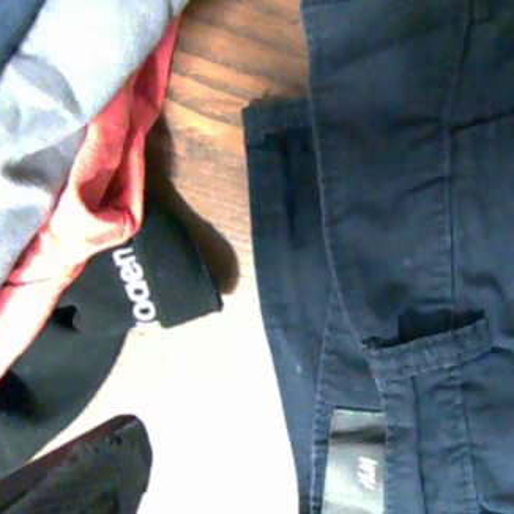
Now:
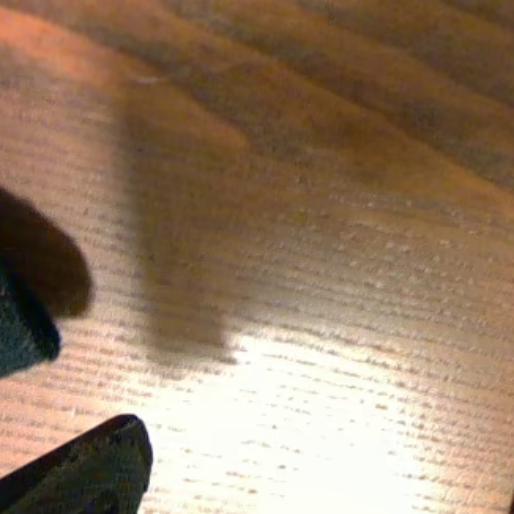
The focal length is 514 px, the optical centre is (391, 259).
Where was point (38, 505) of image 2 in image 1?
on the gripper
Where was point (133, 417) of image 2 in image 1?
on the gripper
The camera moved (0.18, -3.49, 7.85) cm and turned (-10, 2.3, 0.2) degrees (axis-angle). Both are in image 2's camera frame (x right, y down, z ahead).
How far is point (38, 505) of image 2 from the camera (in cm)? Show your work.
In image 1: it moves with the camera, so can't triangulate
Depth by eye ≈ 6.7 cm
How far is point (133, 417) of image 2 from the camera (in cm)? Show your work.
In image 1: it moves with the camera, so can't triangulate
Depth by eye ≈ 9.1 cm
